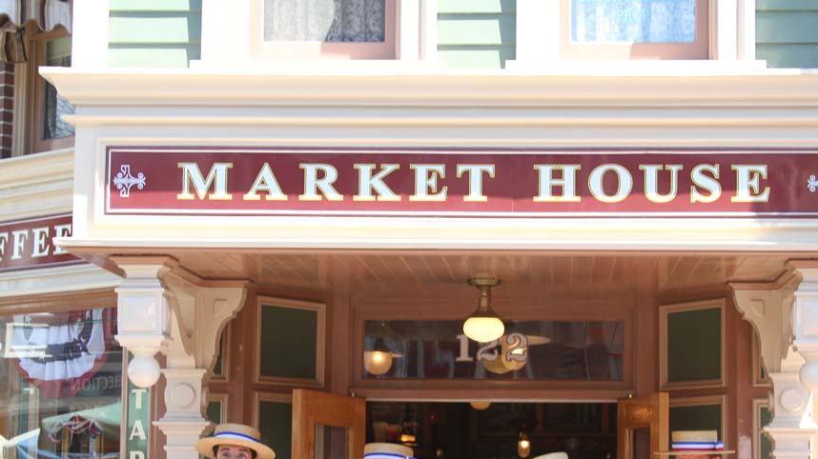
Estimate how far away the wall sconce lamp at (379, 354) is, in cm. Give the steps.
Edge pixels: (387, 344), (365, 371)
Actual size ≈ 23.2 cm
Size in pixels = √((387 - 365)² + (371 - 344)²) = 35 px
Focal length ≈ 1320 px
Distance = focal length × actual size / size in pixels = 1320 × 23.2 / 35 = 875.0 cm
